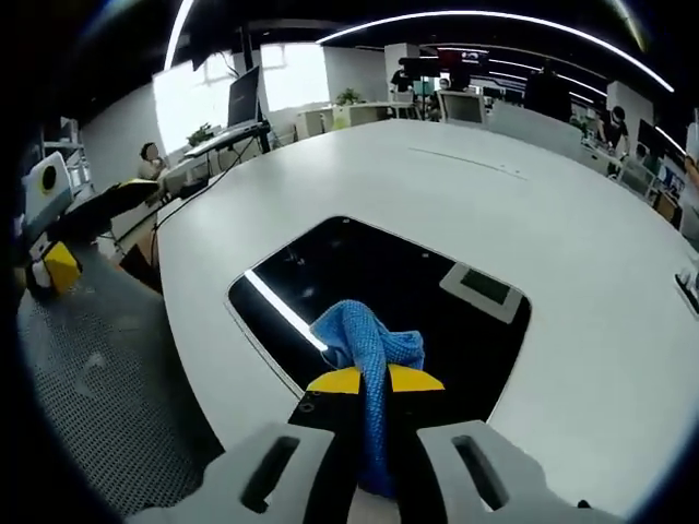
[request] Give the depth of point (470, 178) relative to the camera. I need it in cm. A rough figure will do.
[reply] 35 cm
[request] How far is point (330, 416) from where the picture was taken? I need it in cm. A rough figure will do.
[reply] 6 cm
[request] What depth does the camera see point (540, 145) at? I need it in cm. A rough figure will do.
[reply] 70 cm
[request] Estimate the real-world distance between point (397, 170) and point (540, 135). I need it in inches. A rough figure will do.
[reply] 34 in
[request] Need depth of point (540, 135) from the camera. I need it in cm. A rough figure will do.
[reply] 67 cm
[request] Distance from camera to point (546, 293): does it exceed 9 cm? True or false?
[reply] true
